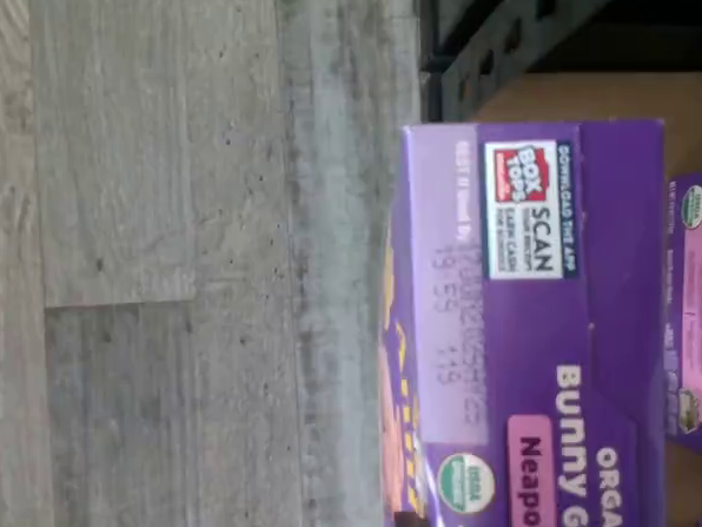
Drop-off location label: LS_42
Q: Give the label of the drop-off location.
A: The drop-off location label is LS_42.
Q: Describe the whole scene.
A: A purple box of organic bunny-shaped snacks is seen close up, turned sideways, with a printed date and a Box Tops label on it. Behind it is a grey wood-look floor, with a black slotted plastic edge at the top right. Part of another purple package shows at the right edge against a brown surface.
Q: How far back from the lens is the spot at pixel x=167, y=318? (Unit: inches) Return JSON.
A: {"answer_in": 16.5}
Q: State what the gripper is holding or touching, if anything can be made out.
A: Possibly a box, but no clear grip is visible
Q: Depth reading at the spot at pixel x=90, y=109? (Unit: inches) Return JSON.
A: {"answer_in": 16.5}
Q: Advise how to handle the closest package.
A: Grip it gently by its flat sides so the cardboard doesn't get crushed.
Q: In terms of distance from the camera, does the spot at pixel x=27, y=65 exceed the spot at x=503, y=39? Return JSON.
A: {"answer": true}
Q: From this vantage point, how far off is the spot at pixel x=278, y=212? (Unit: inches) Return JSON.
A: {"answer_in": 16.9}
